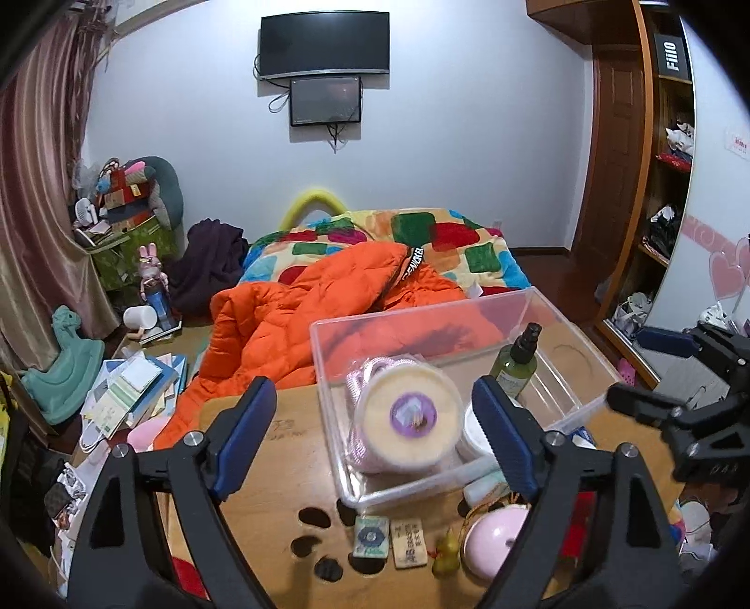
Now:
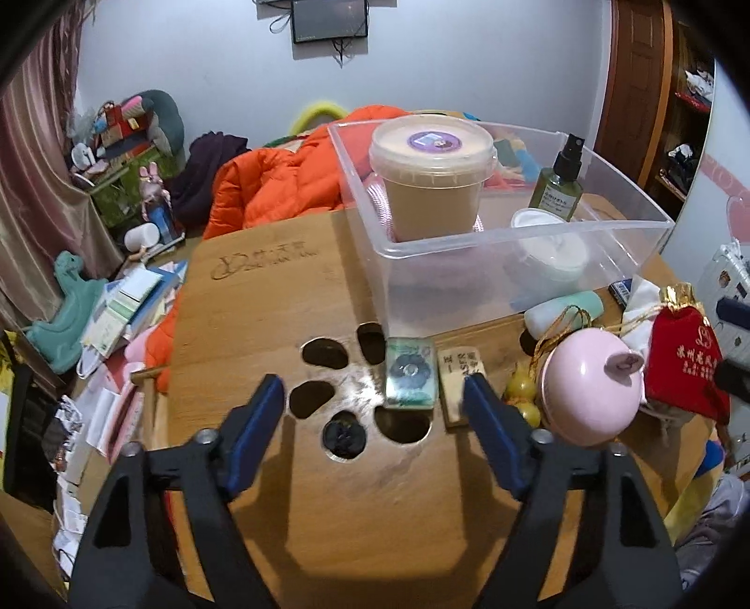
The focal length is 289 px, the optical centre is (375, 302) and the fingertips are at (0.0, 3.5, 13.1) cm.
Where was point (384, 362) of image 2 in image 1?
[354, 527]
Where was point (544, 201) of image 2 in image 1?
[499, 381]
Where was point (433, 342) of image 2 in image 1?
[389, 516]
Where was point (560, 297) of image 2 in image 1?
[497, 471]
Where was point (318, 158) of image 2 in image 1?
[307, 313]
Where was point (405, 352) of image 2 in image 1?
[368, 525]
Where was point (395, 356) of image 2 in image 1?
[361, 527]
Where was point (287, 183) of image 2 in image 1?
[278, 337]
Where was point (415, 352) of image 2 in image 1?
[375, 525]
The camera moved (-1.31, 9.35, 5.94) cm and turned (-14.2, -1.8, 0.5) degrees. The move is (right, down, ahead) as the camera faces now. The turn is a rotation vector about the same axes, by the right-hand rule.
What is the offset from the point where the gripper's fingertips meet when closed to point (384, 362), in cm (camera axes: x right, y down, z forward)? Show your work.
Match in image 1: (354, 527)
Lens distortion: too large to triangulate
Depth by eye ≈ 15.1 cm
Right of the camera = (x - centre x) * depth / focal length = (384 - 375) * 15.1 / 289 = 0.5 cm
Down from the camera = (y - centre y) * depth / focal length = (362 - 302) * 15.1 / 289 = 3.1 cm
From the fingertips = (right, down, depth) - fingertips = (0.5, 3.1, 15.1) - (0.0, 3.5, 13.1) = (0.5, -0.4, 2.0) cm
Is that point where the fingertips would close? no
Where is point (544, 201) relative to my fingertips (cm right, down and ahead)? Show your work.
Match in image 1: (499, 381)
Lens distortion: too large to triangulate
Depth by eye ≈ 19.6 cm
Right of the camera ≈ 13.9 cm
Down from the camera ≈ -8.3 cm
From the fingertips = (right, down, depth) - fingertips = (13.9, -8.3, 19.6) - (0.0, 3.5, 13.1) = (13.9, -11.8, 6.5) cm
Is that point where the fingertips would close? no
